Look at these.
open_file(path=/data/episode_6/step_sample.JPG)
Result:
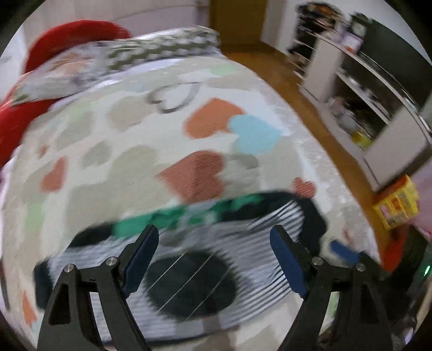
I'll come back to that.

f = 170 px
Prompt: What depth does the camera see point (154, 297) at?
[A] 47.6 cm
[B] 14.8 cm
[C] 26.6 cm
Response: B

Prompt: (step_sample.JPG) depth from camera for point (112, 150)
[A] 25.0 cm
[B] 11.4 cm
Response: A

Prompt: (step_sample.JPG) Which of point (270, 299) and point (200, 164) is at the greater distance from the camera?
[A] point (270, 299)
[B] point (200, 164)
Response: B

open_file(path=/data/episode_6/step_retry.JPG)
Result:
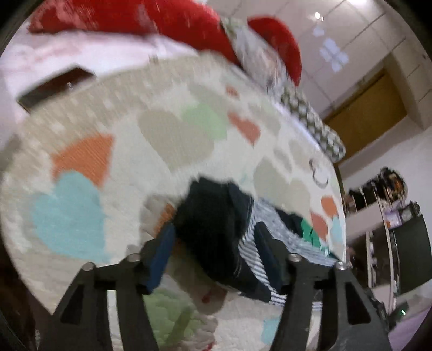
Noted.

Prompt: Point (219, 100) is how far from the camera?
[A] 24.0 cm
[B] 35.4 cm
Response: B

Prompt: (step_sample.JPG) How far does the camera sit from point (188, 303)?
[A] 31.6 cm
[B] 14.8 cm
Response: B

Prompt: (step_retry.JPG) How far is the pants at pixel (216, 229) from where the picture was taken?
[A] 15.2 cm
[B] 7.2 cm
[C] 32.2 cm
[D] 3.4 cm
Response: A

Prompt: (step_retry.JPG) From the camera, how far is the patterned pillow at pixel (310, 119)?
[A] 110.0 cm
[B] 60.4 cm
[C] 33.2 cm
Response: B

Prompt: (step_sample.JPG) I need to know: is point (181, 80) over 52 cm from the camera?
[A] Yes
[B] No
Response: B

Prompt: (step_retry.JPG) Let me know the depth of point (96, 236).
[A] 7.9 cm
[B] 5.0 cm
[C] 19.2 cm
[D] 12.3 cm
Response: D

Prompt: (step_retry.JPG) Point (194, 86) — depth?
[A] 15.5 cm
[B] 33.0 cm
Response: B

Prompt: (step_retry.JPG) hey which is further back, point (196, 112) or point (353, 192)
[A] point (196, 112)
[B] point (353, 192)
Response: B

